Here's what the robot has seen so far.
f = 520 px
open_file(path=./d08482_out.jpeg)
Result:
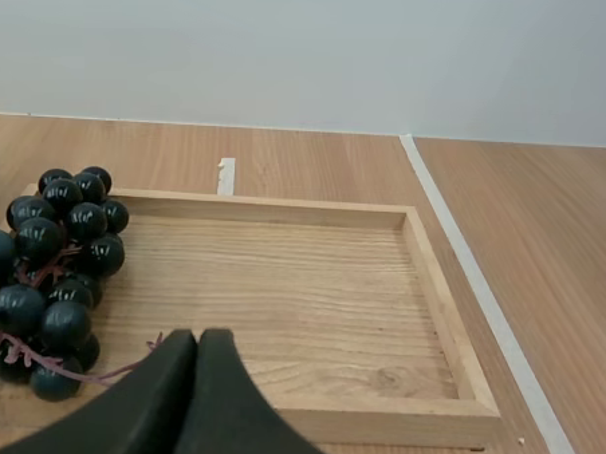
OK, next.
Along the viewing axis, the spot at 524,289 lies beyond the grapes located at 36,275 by four inches.
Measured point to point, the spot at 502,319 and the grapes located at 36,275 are ten inches apart.
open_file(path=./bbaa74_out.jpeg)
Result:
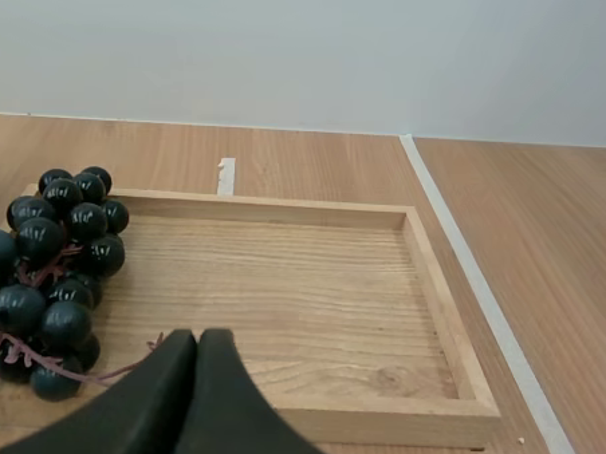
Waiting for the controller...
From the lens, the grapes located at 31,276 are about nine inches away.
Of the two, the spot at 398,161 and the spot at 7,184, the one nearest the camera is the spot at 7,184.
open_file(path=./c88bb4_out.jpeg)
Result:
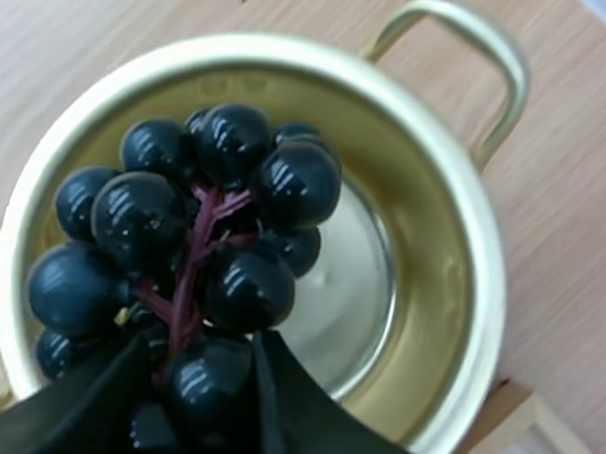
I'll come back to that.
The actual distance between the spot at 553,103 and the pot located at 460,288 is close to five inches.
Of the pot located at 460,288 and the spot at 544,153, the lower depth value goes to the pot located at 460,288.
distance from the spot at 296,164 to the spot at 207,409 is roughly two inches
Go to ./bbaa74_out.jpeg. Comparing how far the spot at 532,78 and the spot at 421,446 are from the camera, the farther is the spot at 532,78.
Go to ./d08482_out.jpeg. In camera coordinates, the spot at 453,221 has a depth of fifteen inches.
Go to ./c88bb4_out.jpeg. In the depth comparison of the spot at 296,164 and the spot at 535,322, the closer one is the spot at 296,164.
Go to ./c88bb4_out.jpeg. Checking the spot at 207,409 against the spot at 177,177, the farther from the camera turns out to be the spot at 177,177.
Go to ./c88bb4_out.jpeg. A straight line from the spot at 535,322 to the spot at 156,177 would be eight inches long.
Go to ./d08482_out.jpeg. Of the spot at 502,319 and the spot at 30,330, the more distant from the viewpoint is the spot at 502,319.
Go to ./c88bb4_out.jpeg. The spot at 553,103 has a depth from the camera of ten inches.
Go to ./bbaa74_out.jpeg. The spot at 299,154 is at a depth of eighteen inches.
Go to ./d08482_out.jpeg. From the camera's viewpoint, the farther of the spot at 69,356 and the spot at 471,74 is the spot at 471,74.
